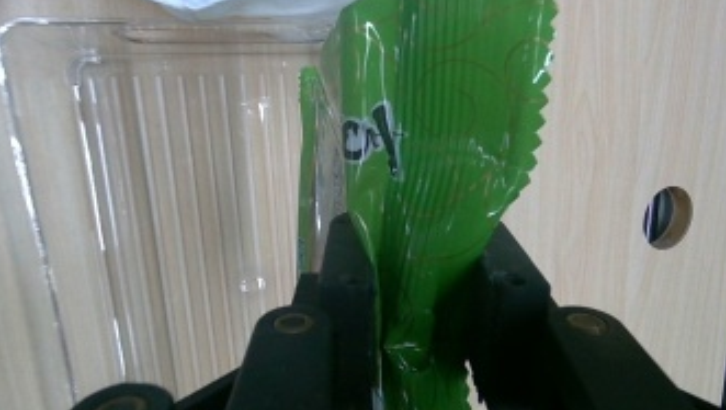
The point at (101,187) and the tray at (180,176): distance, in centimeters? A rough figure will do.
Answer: approximately 4 cm
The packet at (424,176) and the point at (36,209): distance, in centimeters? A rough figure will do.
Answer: approximately 24 cm
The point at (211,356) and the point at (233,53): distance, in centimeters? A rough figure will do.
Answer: approximately 17 cm
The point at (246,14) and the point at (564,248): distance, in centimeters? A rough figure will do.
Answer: approximately 26 cm
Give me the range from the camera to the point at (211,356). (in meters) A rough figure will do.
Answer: approximately 0.27 m
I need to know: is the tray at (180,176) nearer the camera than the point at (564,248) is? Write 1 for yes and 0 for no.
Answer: 1
